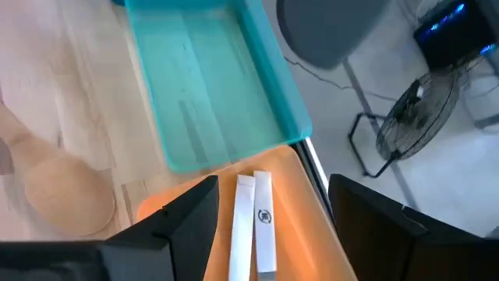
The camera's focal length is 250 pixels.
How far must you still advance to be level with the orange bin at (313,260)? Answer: 16.6 cm
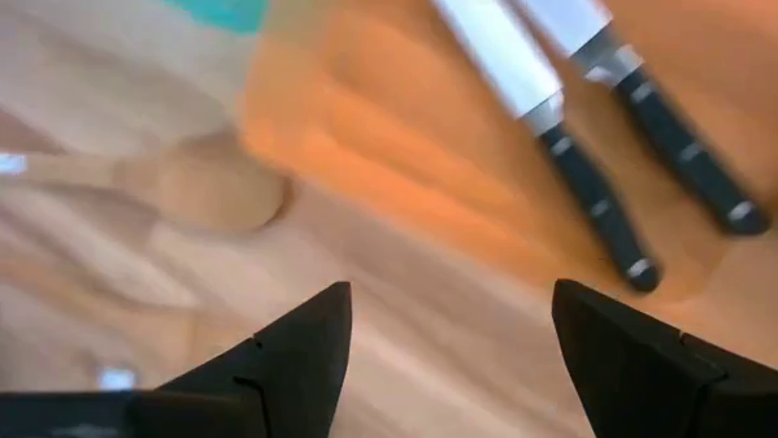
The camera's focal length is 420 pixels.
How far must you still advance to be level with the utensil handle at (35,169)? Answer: 20.2 cm
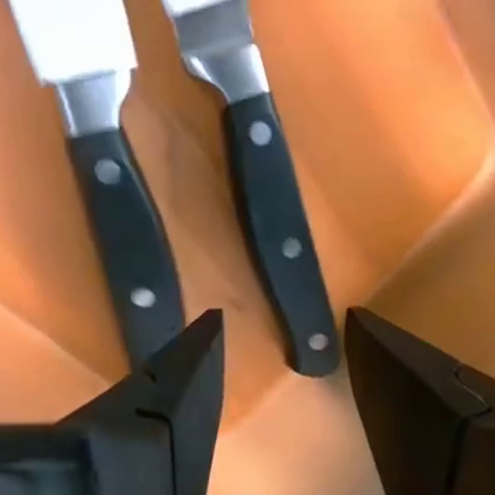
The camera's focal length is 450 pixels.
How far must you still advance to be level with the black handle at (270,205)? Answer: 3.7 cm
